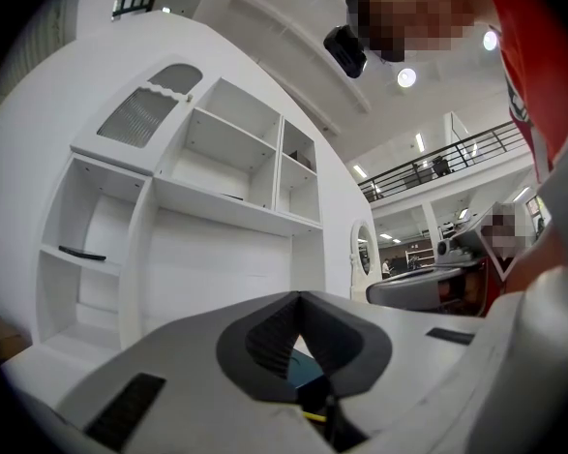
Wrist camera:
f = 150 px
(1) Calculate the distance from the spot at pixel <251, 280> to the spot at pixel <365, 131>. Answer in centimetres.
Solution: The distance of the spot at pixel <251, 280> from the spot at pixel <365, 131> is about 524.3 cm.
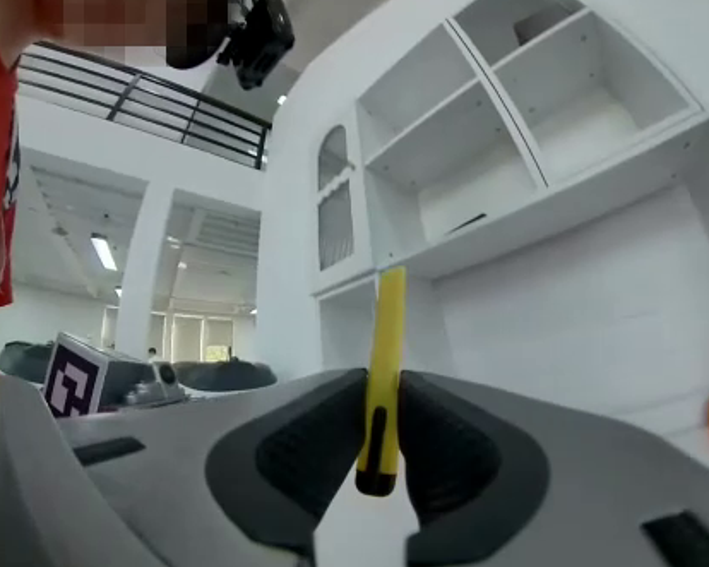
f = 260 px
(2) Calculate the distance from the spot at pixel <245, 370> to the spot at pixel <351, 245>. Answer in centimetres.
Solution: The distance of the spot at pixel <245, 370> from the spot at pixel <351, 245> is about 84.9 cm.
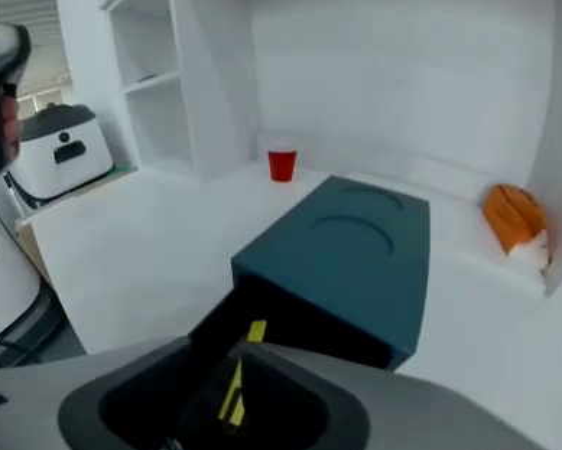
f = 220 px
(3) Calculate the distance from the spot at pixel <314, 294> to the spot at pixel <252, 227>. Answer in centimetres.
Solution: The distance of the spot at pixel <314, 294> from the spot at pixel <252, 227> is about 20.0 cm.
